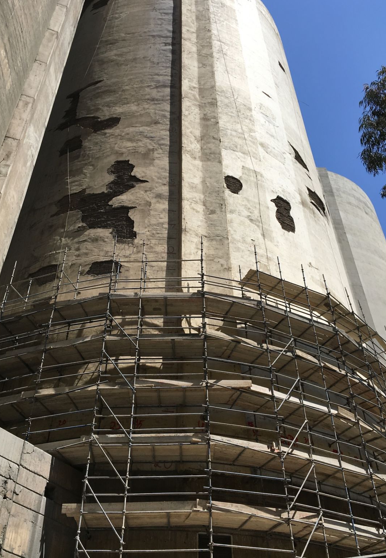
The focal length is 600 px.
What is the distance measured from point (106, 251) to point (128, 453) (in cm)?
679

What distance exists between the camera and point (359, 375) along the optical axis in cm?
1529

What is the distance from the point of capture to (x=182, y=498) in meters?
11.3

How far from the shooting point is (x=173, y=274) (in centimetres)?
1587

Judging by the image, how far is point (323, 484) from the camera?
12463mm

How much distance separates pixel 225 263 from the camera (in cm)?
1616

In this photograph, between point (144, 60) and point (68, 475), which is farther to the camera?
point (144, 60)

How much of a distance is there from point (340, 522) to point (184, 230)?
8.59m

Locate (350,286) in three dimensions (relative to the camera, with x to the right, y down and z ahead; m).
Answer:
(7.25, 0.34, 27.81)

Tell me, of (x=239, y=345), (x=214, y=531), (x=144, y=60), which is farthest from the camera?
(x=144, y=60)

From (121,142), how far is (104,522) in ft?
41.0

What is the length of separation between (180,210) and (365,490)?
29.2 ft

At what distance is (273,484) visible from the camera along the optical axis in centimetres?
1202

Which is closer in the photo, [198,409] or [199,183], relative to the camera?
[198,409]

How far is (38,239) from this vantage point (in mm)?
17677

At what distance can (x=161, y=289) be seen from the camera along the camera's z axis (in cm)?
1558

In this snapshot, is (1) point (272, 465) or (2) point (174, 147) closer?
(1) point (272, 465)

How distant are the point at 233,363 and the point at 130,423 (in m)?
2.68

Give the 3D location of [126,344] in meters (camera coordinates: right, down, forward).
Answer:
(-1.44, 1.41, 13.03)

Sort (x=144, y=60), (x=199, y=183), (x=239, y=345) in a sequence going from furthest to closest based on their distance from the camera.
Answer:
(x=144, y=60) → (x=199, y=183) → (x=239, y=345)

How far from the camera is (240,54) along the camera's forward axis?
24.0 m

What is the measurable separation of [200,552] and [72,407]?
3.84 m

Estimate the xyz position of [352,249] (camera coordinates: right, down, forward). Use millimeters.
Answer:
(7869, -1431, 29768)
